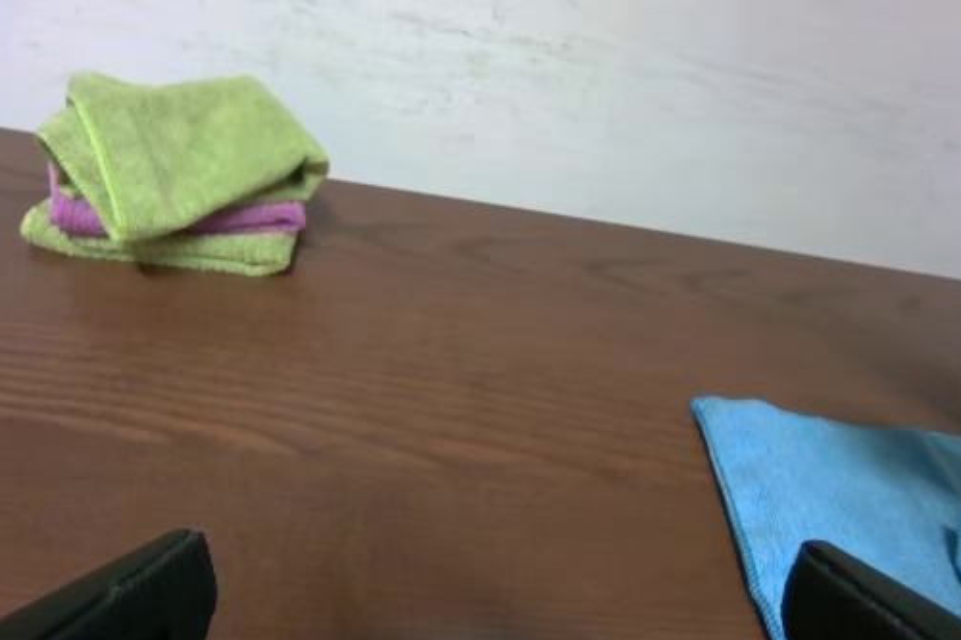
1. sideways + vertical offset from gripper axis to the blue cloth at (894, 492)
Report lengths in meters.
Move 0.246 meters right and 0.176 meters down.
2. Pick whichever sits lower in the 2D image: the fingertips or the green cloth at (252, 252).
The fingertips are lower in the 2D image.
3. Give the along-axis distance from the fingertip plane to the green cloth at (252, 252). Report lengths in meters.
0.344 meters.
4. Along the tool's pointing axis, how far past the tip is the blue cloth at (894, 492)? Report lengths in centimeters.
I'd say 23.3 centimeters.
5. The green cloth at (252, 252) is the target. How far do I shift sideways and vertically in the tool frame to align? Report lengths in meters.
Go 0.168 meters left and 0.059 meters down.
